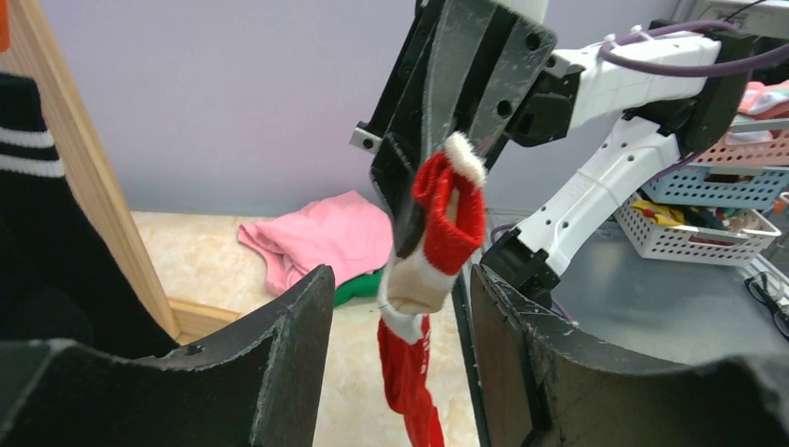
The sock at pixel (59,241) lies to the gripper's left.
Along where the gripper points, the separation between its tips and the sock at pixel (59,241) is 2.5 inches.
